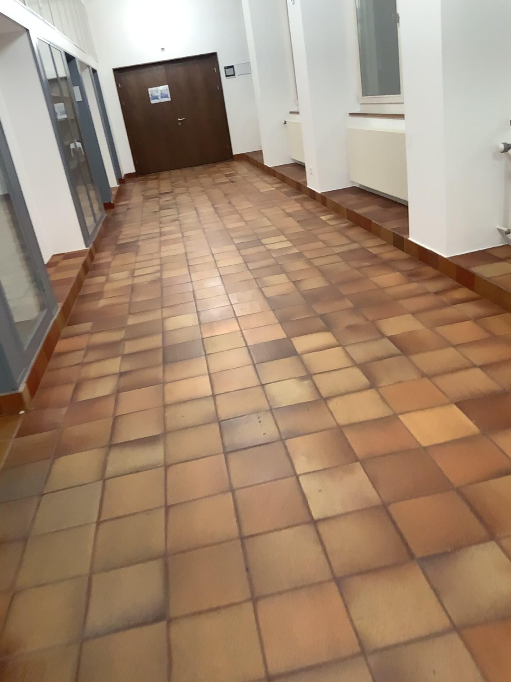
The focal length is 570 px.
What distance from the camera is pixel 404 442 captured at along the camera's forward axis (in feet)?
7.26

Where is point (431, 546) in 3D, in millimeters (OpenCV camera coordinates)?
(535, 642, 1711)

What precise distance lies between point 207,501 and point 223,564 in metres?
0.33

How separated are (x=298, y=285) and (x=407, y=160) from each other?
3.93ft

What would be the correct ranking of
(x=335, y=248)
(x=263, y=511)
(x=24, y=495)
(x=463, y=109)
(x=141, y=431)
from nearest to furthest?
(x=263, y=511), (x=24, y=495), (x=141, y=431), (x=463, y=109), (x=335, y=248)

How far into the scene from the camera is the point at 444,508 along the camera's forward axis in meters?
1.85

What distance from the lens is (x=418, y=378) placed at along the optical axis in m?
2.63

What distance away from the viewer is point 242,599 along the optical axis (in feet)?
5.36

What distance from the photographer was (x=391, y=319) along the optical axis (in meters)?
3.29

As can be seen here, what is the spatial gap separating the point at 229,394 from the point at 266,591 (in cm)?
123

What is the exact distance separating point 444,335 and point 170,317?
6.00ft

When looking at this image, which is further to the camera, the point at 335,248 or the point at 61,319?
the point at 335,248

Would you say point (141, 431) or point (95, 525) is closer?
point (95, 525)

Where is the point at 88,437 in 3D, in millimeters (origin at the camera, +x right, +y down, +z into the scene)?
(-768, 476, 2611)

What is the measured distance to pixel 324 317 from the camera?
349 cm

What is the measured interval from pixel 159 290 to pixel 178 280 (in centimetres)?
24

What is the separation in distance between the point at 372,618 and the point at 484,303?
2.26 m

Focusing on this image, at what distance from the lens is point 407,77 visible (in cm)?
387

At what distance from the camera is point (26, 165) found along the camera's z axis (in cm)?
481

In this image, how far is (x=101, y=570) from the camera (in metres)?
1.83

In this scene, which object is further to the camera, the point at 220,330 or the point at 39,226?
the point at 39,226

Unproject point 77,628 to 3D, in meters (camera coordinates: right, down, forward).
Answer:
(-0.51, 0.85, 1.63)

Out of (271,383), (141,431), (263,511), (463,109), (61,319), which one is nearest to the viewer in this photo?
(263,511)
